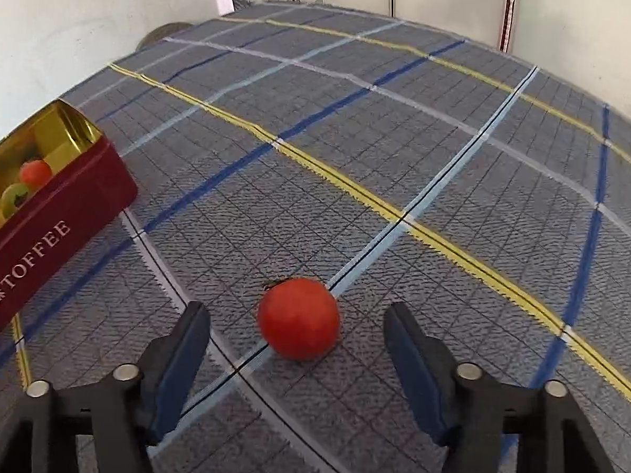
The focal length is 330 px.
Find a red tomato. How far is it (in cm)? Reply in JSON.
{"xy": [298, 318], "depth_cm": 11.1}
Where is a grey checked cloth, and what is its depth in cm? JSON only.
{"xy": [456, 160], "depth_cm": 18.9}
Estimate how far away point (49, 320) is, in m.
0.14
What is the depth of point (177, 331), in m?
0.10
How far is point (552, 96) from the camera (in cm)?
24.2
